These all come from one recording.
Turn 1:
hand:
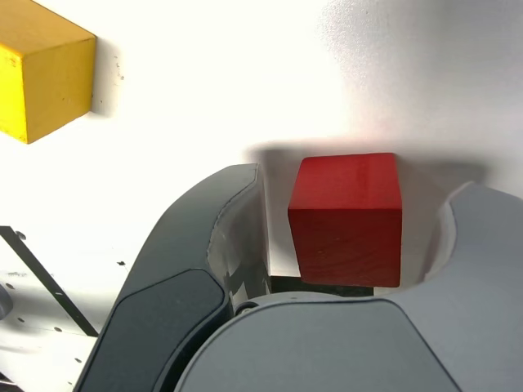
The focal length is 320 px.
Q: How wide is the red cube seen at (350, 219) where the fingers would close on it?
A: 1.6 inches
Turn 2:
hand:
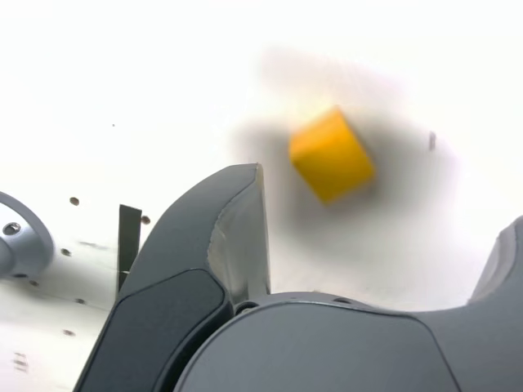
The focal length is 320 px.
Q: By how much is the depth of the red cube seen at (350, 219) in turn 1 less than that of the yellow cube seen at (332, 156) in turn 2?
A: 3.2 inches
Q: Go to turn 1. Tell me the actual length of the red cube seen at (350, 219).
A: 2.2 inches
